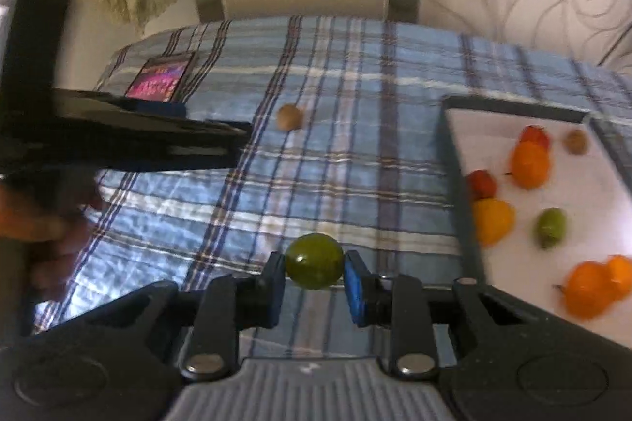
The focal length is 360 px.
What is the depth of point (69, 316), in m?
0.20
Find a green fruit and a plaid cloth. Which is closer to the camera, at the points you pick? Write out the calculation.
Green fruit: pixel (315, 255), depth ≈ 13.1 cm
Plaid cloth: pixel (360, 177), depth ≈ 29.0 cm
Depths: 13.1 < 29.0
Closer to the camera: green fruit
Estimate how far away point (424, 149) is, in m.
0.31
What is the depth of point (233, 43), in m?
0.46
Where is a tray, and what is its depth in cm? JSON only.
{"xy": [610, 218], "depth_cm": 23.4}
